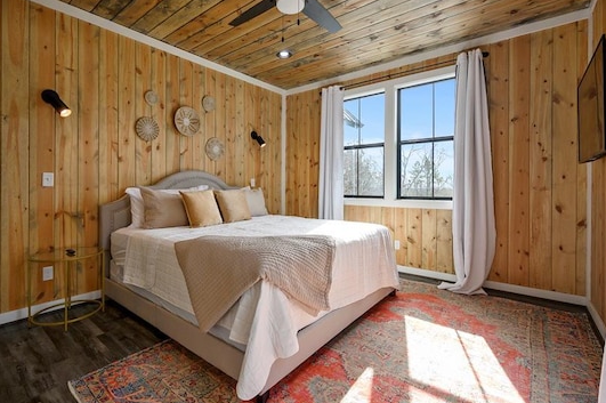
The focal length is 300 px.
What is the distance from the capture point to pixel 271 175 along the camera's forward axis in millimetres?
4778

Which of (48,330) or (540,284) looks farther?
(540,284)

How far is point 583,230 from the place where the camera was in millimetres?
2884

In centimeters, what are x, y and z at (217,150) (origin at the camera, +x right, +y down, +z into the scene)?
(-114, -69, 386)

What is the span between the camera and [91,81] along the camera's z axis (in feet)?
8.77

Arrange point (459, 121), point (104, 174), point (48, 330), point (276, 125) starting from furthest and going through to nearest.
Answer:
1. point (276, 125)
2. point (459, 121)
3. point (104, 174)
4. point (48, 330)

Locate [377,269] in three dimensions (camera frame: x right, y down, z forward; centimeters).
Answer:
(63, 58, 263)

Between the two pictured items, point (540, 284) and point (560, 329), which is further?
point (540, 284)

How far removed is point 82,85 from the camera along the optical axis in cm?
262

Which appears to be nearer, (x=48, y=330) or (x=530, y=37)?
(x=48, y=330)

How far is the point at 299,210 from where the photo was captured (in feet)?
15.9

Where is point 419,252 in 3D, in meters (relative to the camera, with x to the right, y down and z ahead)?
(1.41, 0.61, 3.75)

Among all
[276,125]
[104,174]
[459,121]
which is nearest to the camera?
[104,174]

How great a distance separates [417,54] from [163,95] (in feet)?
9.93

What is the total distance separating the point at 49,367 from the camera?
1772mm

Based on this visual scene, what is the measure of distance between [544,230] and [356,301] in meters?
2.13

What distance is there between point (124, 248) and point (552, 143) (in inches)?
160

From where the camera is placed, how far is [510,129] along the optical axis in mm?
3171

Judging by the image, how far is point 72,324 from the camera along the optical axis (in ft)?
7.52

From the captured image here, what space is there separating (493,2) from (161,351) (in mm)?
3800

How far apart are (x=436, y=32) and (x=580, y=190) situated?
2035mm

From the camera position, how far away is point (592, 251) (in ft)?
8.84

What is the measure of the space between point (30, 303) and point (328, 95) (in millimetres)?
3975
